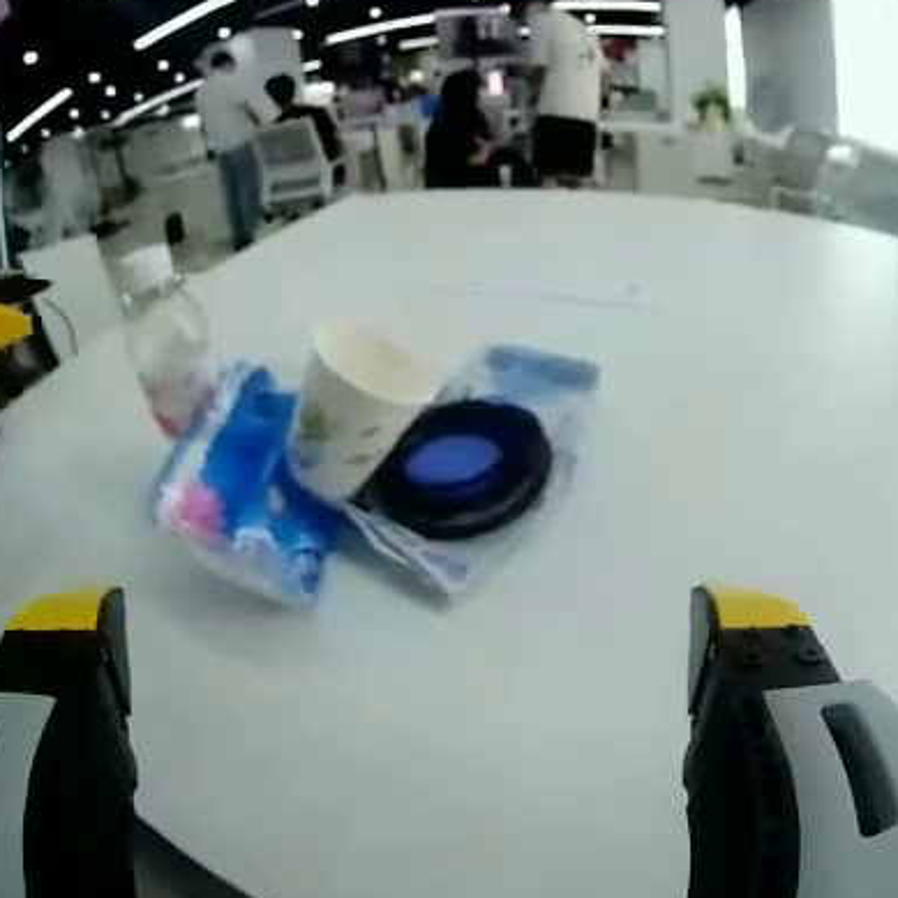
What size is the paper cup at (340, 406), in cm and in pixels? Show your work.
Physical span ≈ 9.0 cm
Endpoints: (291, 466), (394, 342)
Span in the image = √((394 − 291)² + (466 − 342)²) = 161 px
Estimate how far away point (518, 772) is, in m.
0.151
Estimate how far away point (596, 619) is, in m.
0.208
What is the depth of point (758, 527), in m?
0.226
